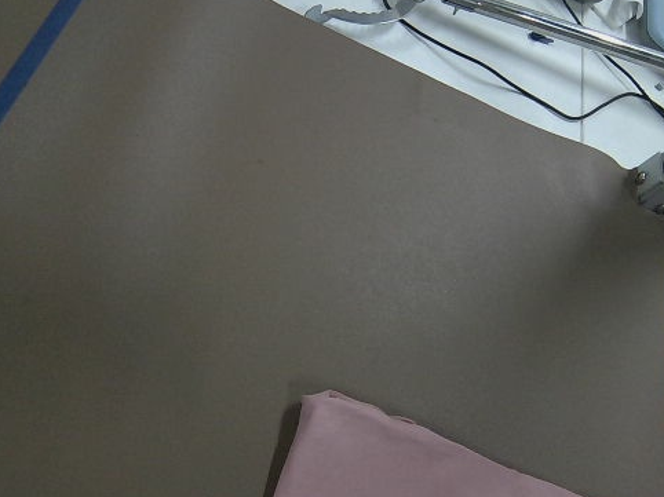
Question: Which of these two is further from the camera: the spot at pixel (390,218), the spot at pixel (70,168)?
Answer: The spot at pixel (390,218).

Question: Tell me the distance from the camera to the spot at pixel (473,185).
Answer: Approx. 38.9 cm.

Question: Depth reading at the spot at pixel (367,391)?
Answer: Approx. 30.4 cm.

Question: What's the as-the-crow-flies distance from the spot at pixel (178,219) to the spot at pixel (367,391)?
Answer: Approx. 12.2 cm.

